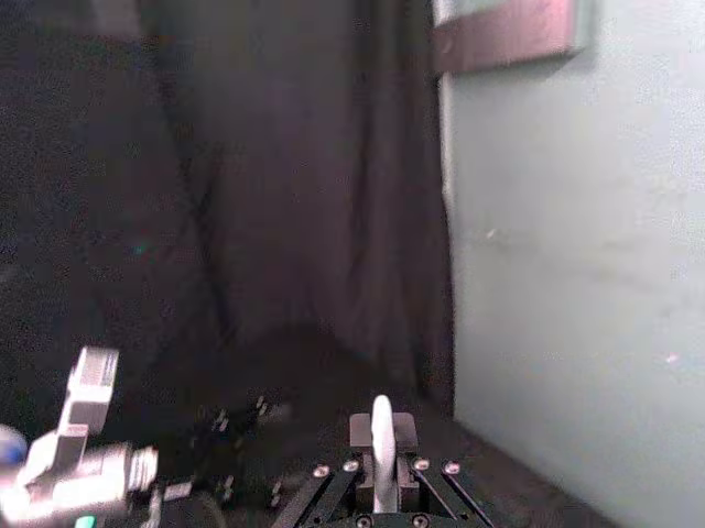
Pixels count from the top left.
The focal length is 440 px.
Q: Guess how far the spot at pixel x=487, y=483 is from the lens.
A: approximately 50.0 centimeters
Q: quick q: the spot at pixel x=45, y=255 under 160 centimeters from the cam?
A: yes
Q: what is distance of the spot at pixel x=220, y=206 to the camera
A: approximately 78.4 centimeters
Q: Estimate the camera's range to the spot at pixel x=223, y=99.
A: approximately 72.9 centimeters
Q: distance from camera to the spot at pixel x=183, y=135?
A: approximately 71.7 centimeters
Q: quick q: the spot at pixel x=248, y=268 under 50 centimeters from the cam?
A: no
